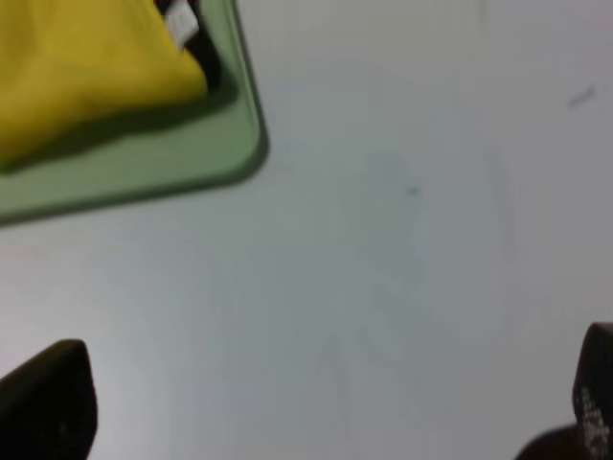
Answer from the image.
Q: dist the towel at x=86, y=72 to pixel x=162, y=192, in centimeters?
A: 9.1 centimeters
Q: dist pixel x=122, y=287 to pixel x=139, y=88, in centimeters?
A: 13.1 centimeters
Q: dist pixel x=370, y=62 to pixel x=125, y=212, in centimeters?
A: 22.2 centimeters
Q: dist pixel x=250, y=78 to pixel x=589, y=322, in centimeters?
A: 29.7 centimeters
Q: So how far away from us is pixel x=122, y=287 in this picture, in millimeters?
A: 375 millimeters
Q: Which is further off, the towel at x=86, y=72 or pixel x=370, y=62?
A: pixel x=370, y=62
